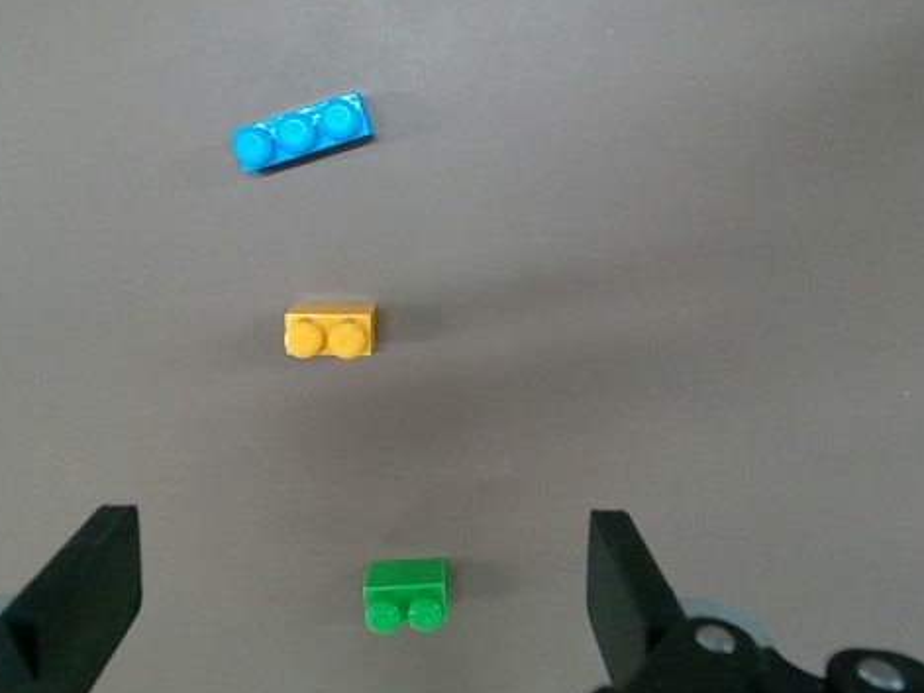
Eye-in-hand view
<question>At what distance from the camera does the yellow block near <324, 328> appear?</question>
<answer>21.7 inches</answer>
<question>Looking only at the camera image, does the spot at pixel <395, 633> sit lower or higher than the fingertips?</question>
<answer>Lower</answer>
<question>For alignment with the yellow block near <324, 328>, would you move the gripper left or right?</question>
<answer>Left</answer>
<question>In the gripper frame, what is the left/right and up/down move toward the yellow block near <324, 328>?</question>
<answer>2.2 inches to the left / 1.5 inches down</answer>
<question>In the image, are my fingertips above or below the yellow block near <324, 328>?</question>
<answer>Below</answer>
